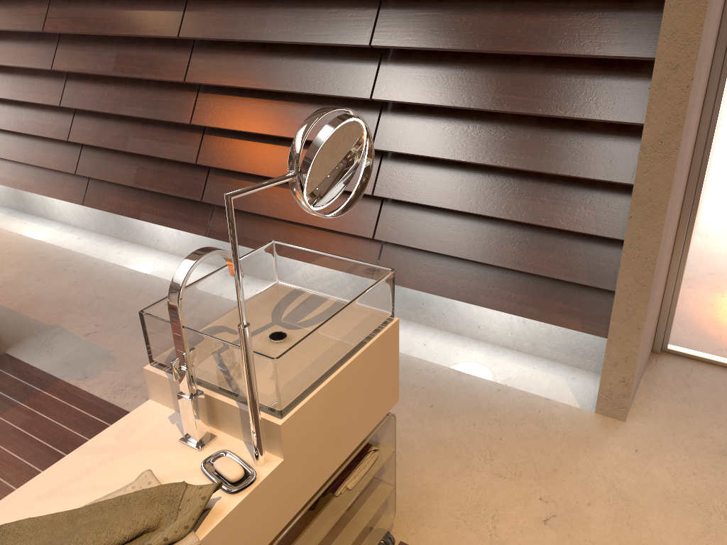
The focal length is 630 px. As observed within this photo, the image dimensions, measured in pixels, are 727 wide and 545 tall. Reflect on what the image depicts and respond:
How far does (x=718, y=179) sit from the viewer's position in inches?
85.4

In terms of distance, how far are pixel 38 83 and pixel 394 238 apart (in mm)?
2339

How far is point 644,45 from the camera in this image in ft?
6.01

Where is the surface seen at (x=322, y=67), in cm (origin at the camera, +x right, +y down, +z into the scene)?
(-16, -81, 248)

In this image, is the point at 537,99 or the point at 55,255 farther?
the point at 55,255

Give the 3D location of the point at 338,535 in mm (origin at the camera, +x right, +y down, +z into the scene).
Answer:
(-59, 620, 1485)

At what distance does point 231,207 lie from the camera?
910mm

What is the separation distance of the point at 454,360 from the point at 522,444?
616mm

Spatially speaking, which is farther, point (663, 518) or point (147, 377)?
point (663, 518)

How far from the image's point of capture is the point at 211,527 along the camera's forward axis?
992 millimetres

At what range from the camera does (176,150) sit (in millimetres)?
3071

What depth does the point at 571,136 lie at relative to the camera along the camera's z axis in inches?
82.2

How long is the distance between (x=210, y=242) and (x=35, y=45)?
4.65 ft

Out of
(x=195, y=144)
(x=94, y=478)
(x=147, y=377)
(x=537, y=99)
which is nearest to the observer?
(x=94, y=478)

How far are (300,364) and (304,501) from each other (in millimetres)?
302

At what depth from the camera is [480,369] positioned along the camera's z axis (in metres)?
2.54

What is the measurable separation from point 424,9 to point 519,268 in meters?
0.98

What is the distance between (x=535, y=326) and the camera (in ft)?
8.42

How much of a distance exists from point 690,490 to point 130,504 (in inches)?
63.1

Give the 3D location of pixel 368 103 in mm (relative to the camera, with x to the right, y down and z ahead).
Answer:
(21, -665, 2474)

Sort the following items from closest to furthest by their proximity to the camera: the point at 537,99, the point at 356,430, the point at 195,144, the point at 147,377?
1. the point at 147,377
2. the point at 356,430
3. the point at 537,99
4. the point at 195,144

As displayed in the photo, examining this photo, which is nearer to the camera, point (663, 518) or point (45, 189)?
point (663, 518)

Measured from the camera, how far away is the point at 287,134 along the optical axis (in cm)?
264
